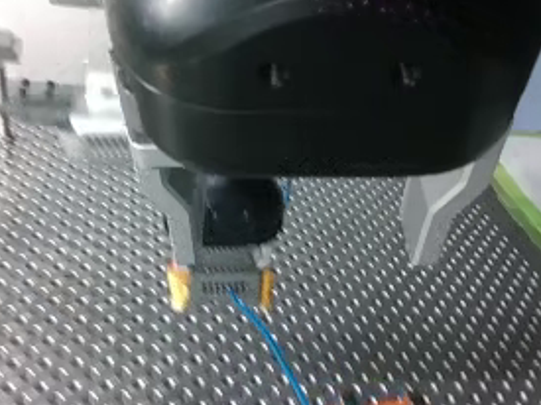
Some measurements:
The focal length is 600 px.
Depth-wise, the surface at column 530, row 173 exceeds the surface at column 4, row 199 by 0.257 metres.
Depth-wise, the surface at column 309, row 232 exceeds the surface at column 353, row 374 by 0.144 metres.
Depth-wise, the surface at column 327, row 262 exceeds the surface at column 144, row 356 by 0.129 metres.
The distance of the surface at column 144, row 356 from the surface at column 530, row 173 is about 0.590 metres.
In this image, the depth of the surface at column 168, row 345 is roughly 0.425 metres.
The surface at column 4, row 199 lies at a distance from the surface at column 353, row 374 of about 0.341 metres.
